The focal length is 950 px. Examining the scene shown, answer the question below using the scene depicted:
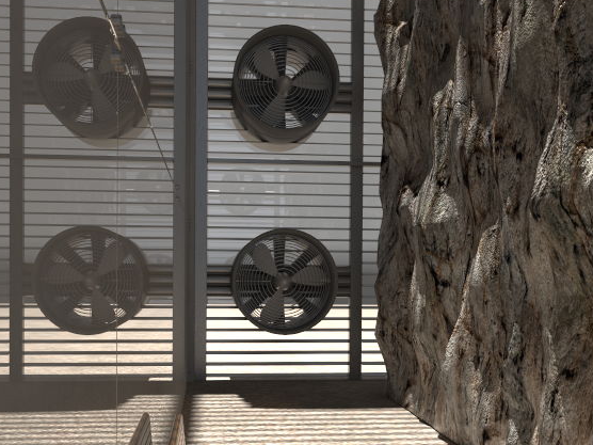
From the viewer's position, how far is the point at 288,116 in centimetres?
1585

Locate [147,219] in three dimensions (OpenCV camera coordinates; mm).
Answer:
(-759, -14, 4875)

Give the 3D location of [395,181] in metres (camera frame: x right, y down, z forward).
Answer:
(1.42, -0.58, 13.59)

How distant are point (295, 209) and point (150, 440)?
10743 millimetres

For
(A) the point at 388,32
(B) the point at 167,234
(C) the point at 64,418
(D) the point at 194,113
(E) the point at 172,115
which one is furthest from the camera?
(D) the point at 194,113

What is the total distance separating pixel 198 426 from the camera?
35.2ft

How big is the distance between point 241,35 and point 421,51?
17.1ft

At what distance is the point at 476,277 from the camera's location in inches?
347

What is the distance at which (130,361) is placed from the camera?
382 centimetres

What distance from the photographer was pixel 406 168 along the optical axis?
13.1 meters

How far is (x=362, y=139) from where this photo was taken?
1580 cm

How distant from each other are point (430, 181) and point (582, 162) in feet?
14.6

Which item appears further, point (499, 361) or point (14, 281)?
point (499, 361)

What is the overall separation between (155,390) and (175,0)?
430 centimetres

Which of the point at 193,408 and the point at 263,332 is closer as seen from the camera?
the point at 193,408

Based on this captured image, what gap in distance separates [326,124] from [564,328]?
958 centimetres

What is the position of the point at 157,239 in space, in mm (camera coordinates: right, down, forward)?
(-842, 106, 5770)

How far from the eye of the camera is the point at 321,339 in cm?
1562

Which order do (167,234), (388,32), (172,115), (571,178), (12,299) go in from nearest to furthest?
(12,299) < (571,178) < (167,234) < (172,115) < (388,32)

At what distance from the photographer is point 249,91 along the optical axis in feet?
50.6

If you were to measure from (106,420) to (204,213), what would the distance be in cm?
1265

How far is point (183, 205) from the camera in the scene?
11737mm

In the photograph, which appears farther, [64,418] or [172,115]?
[172,115]
